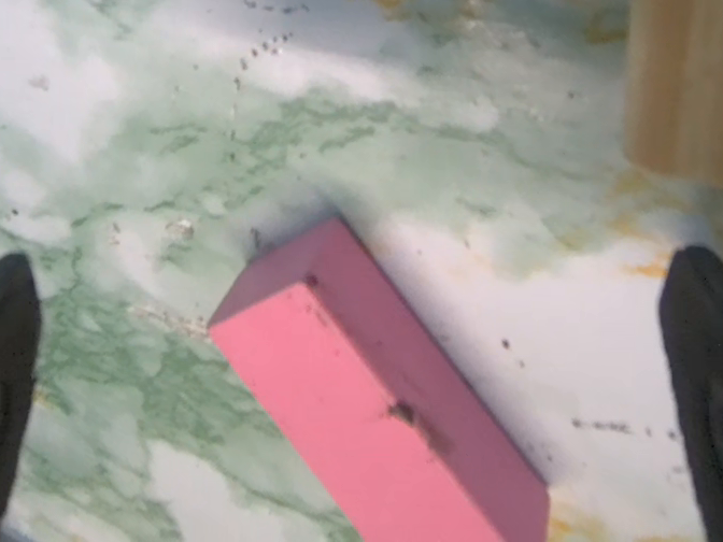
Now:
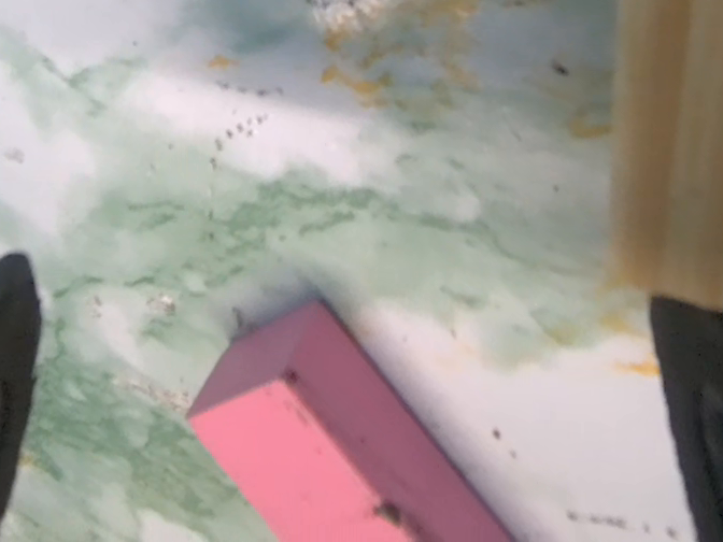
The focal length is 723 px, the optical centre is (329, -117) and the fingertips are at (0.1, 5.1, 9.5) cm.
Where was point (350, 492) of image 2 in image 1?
[366, 393]
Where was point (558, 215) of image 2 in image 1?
[572, 121]
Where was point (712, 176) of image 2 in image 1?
out of view
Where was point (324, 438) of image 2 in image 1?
[342, 339]
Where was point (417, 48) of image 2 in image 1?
out of view
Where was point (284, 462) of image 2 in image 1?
[302, 366]
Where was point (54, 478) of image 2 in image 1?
[64, 412]
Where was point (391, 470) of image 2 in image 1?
[404, 374]
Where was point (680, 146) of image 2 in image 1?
[695, 28]
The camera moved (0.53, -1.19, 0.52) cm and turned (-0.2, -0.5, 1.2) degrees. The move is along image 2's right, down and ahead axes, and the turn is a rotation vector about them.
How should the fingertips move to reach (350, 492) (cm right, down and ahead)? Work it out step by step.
Match in image 1: (366, 393)
Lens distortion: small
Without the rotation = (366, 393) rotated by (0.2, 0.5, -1.2) degrees = (383, 389)
Disparity in y = 389 - 492 = -103 px
Pixels from centre = 389 - (-117) = 506 px
Depth = (focal length * move down - pixels from centre * move ahead) / disparity = (723 * (-1.19) - 506 * 0.52) / (-103) = (-860.37 - 263.12) / (-103) = -1123.49 / (-103) = 10.9 cm
Right of the camera ~ 0.3 cm
Down from the camera ~ 8.6 cm
From the fingertips = (right, down, depth) - fingertips = (0.3, 8.6, 10.9) - (0.1, 5.1, 9.5) = (0.2, 3.5, 1.4) cm
Between the fingers? no
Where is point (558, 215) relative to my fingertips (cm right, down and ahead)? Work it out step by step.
Match in image 1: (572, 121)
Lens distortion: small
Without the rotation = (572, 121) rotated by (0.2, 0.5, -1.2) degrees = (584, 114)
Disparity in y = 114 - 215 = -101 px
Pixels from centre = 114 - (-117) = 231 px
Depth = (focal length * move down - pixels from centre * move ahead) / disparity = (723 * (-1.19) - 231 * 0.52) / (-101) = (-860.37 - 120.12) / (-101) = -980.49 / (-101) = 9.7 cm
Right of the camera ~ 3.1 cm
Down from the camera ~ 4.2 cm
From the fingertips = (right, down, depth) - fingertips = (3.1, 4.2, 9.7) - (0.1, 5.1, 9.5) = (3.0, -0.9, 0.2) cm
Between the fingers? maybe
